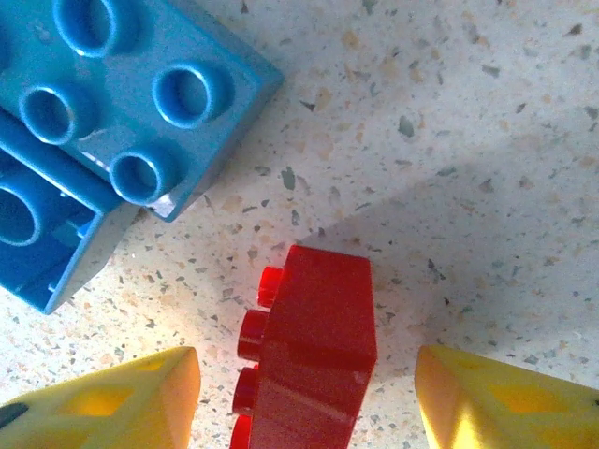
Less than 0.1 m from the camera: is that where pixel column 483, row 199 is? yes
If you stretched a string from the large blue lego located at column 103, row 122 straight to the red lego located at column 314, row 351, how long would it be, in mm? approx 51 mm
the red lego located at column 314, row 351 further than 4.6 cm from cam yes
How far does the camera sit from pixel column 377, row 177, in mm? It's roughly 78 mm from the lens.
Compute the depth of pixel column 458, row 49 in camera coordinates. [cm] The camera is 6.6 cm from pixel column 458, row 49.
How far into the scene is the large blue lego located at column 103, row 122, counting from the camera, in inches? Somewhere near 2.3 in.
